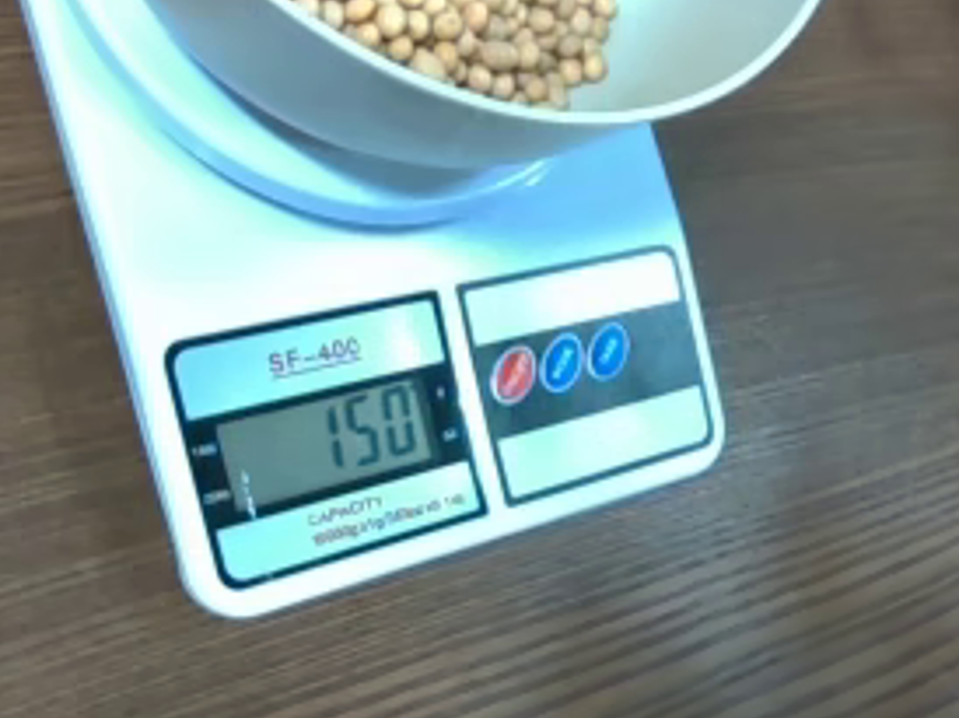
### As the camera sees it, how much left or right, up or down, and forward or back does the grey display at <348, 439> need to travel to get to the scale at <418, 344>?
right: 1.6 centimetres, up: 2.3 centimetres and forward: 0.8 centimetres

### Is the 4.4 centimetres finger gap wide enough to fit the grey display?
yes

